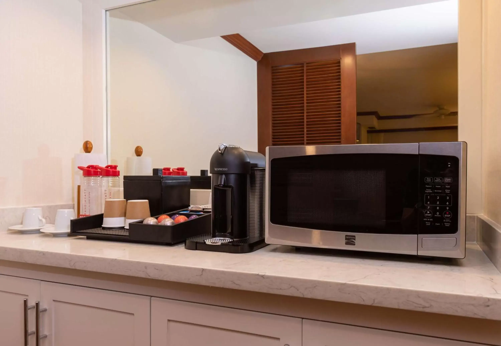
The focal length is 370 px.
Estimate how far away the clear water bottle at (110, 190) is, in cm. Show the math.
Edge pixels: (101, 167), (102, 211)
Real size ≈ 17.2 cm
Size in pixels = √((102 - 101)² + (211 - 167)²) = 44 px
Distance = focal length × real size / size in pixels = 370 × 17.2 / 44 = 144.6 cm
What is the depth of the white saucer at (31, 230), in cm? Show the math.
Edge pixels: (8, 227), (52, 226)
Real size ≈ 15.7 cm
Size in pixels = √((52 - 8)² + (227 - 226)²) = 44 px
Distance = focal length × real size / size in pixels = 370 × 15.7 / 44 = 132.0 cm
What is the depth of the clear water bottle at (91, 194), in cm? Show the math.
Edge pixels: (89, 165), (90, 215)
Real size ≈ 18.8 cm
Size in pixels = √((90 - 89)² + (215 - 165)²) = 50 px
Distance = focal length × real size / size in pixels = 370 × 18.8 / 50 = 139.1 cm
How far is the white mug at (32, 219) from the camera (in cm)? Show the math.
Edge pixels: (22, 220), (45, 220)
Real size ≈ 8.3 cm
Size in pixels = 45 - 22 = 23 px
Distance = focal length × real size / size in pixels = 370 × 8.3 / 23 = 133.5 cm
